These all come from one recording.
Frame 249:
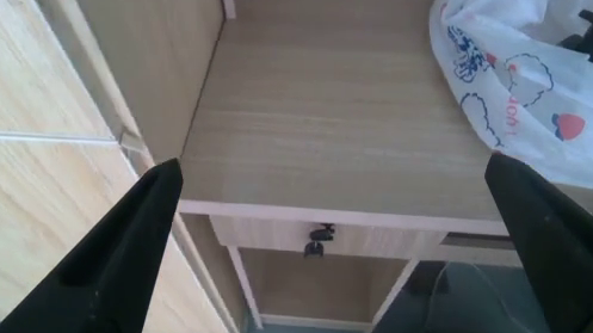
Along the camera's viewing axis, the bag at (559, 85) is 37.8 centimetres out.
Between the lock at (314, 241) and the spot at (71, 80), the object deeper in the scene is the lock at (314, 241).
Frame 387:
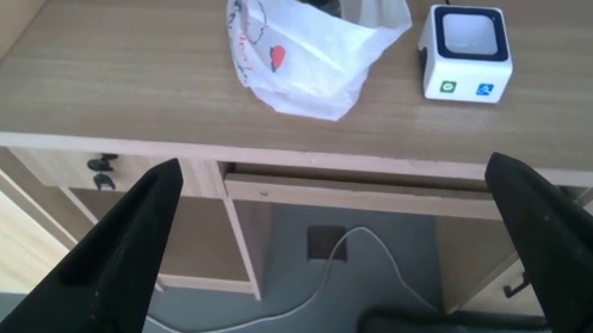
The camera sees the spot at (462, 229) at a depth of 92.7 centimetres.
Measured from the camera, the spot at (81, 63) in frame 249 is 26.2 centimetres away.
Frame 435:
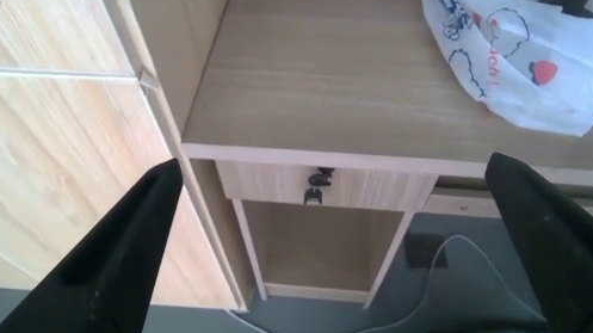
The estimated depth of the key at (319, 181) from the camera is 48.3 centimetres.
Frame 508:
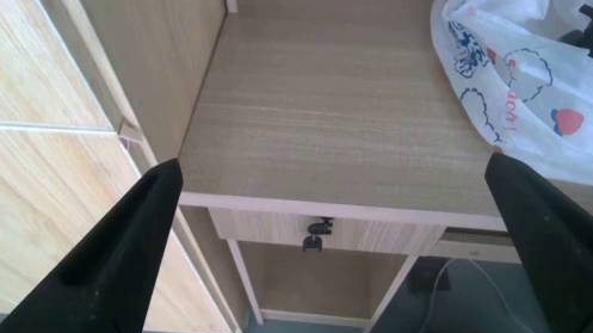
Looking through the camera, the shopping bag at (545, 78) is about 38.3 centimetres away.
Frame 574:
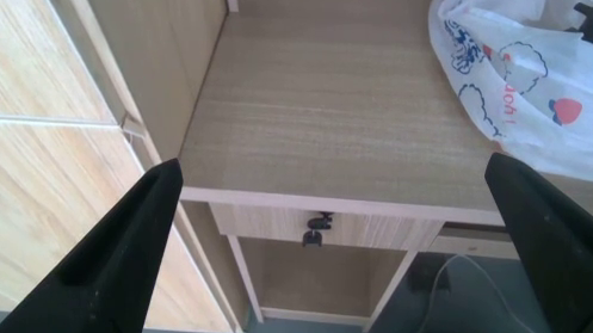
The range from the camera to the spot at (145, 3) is 34.1 centimetres.
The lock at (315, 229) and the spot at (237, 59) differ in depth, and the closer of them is the lock at (315, 229).
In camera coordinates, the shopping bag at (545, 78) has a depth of 38.9 centimetres.
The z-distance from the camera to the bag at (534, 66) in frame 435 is 42.0 centimetres.
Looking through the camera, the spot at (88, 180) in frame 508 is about 38.1 centimetres away.
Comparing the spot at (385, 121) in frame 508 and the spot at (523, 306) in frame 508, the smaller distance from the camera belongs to the spot at (385, 121) in frame 508.
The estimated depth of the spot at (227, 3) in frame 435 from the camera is 62.2 centimetres.
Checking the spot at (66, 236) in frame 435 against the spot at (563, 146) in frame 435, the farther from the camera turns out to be the spot at (66, 236) in frame 435.
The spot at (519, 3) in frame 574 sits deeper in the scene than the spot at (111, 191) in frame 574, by 14.1 centimetres.
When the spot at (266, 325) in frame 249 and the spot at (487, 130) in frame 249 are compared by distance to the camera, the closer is the spot at (487, 130) in frame 249.
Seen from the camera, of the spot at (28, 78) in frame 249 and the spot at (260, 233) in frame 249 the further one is the spot at (260, 233) in frame 249.
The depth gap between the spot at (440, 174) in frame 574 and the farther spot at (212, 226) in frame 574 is 14.4 centimetres.
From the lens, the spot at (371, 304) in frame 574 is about 85.8 centimetres away.
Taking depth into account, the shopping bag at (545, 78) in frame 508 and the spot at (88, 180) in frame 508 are 44.8 centimetres apart.
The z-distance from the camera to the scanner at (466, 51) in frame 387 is 46.6 centimetres.
